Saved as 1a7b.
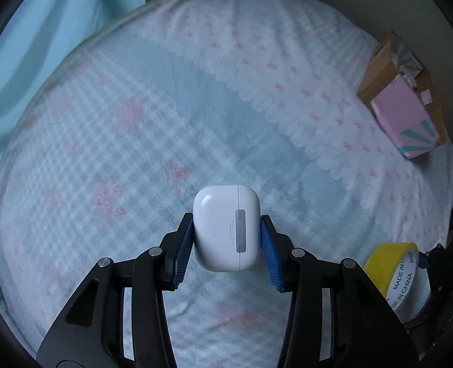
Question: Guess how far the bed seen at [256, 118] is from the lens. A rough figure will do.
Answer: approximately 7 inches

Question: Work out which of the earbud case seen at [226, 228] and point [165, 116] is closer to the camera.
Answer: the earbud case seen at [226, 228]

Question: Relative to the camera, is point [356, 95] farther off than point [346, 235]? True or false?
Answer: true

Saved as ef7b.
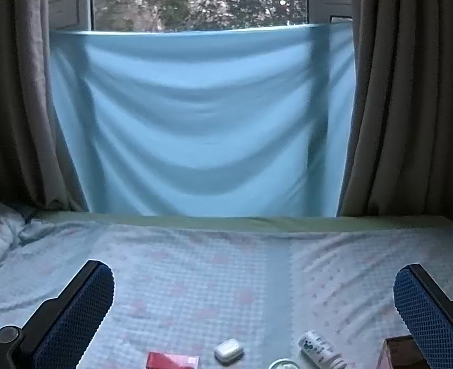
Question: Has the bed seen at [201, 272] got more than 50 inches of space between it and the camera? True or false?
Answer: false

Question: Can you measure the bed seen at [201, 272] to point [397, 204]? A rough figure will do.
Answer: approximately 28 inches

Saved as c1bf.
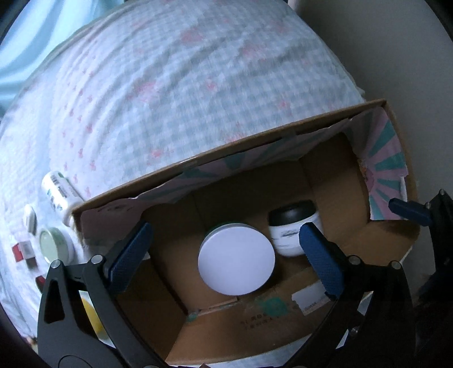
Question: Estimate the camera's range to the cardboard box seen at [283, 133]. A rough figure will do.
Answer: approximately 4 inches

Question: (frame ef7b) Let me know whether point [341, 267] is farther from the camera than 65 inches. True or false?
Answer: false

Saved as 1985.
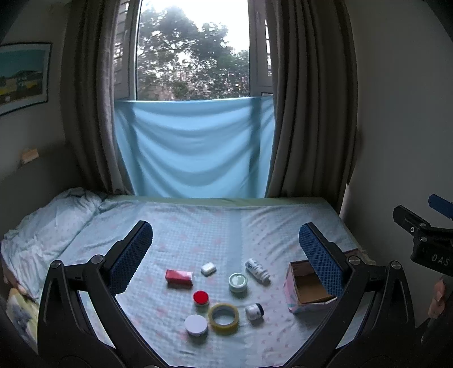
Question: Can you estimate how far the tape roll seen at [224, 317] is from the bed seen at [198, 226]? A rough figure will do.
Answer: approximately 19 inches

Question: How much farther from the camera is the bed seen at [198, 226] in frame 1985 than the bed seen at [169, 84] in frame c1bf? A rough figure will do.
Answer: 25 inches

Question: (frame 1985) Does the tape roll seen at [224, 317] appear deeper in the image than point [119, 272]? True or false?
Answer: true

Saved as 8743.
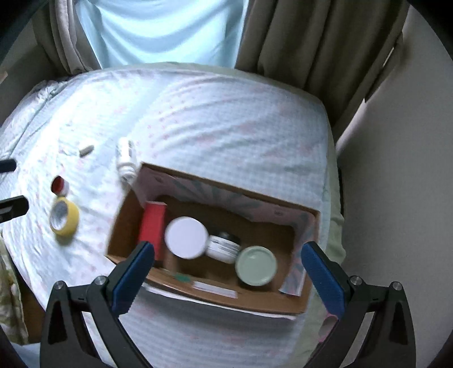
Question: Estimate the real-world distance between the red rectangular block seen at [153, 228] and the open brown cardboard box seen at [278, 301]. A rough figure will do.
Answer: approximately 10 inches

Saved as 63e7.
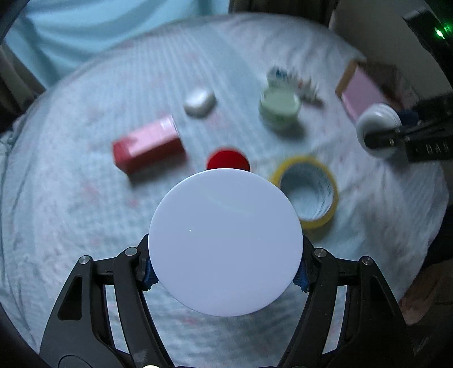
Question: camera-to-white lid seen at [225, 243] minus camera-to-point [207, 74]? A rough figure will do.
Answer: approximately -10 inches

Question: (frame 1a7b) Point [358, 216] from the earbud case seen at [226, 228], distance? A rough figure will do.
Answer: approximately 7 inches

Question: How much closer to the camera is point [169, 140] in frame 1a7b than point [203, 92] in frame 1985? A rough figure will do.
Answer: 37 inches

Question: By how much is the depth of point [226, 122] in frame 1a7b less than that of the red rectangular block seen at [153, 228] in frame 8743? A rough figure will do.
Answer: 4 inches

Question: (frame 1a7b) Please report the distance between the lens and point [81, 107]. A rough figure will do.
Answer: approximately 7 inches

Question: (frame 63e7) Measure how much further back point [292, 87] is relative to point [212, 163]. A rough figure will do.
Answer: approximately 3 inches

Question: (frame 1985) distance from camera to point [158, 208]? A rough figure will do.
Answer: approximately 39 inches

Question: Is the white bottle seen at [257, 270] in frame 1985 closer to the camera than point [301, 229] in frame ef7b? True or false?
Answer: true

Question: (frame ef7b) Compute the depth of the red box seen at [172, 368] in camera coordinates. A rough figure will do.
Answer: approximately 22 inches

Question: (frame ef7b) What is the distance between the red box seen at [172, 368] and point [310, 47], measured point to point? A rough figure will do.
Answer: approximately 41 inches

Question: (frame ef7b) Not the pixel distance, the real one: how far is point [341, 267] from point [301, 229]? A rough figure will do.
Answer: approximately 8 inches

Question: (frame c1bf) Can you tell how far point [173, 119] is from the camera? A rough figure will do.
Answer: approximately 8 inches

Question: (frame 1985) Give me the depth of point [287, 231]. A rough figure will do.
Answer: approximately 31 inches

